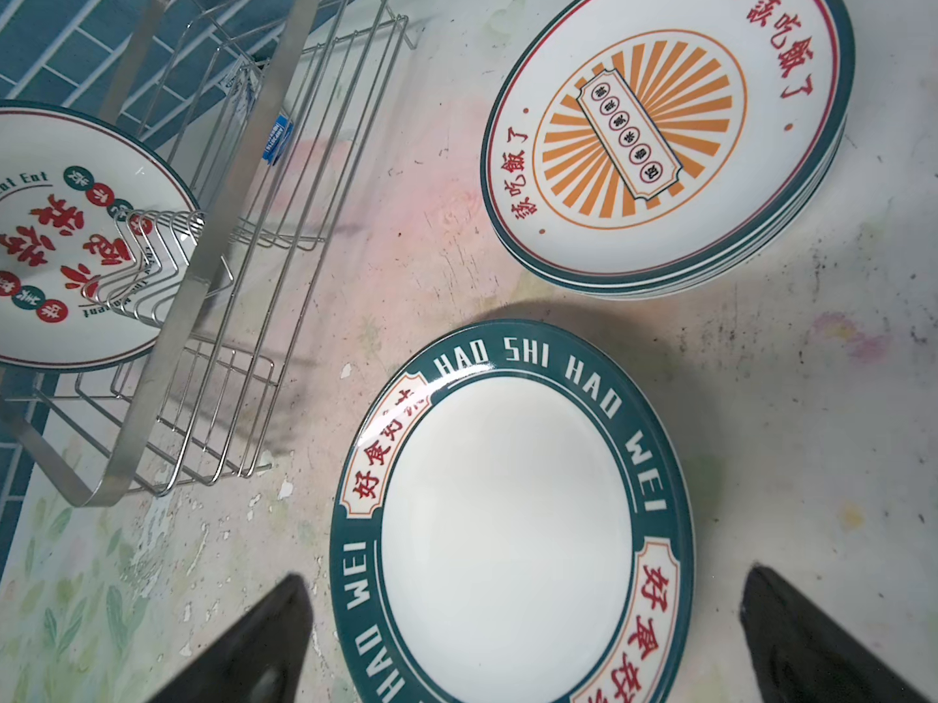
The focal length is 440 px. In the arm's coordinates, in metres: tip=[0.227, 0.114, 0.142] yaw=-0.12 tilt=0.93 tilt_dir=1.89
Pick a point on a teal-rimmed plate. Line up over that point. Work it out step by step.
Teal-rimmed plate: pixel (514, 529)
Going straight down, the gripper lands at: (647, 555)
Offset right in the picture: about -0.075 m
Offset up in the picture: about 0.008 m
Picture right, in the arm's axes = (cos(yaw), sin(yaw)) = (cos(-0.12), sin(-0.12)) = (0.993, -0.120)
Picture up, in the arm's axes = (-sin(yaw), cos(yaw)) = (0.120, 0.993)
Move = offset right * picture right + offset up * picture up = -0.075 * (0.993, -0.120) + 0.008 * (0.120, 0.993) = (-0.074, 0.017) m
Goal = tip + move = (0.227, 0.114) + (-0.074, 0.017) = (0.153, 0.131) m
Distance to move = sqrt((-0.074)^2 + 0.017^2) = 0.076 m
Lined up before moving (within 0.02 m)? 0.076 >= 0.02, so no
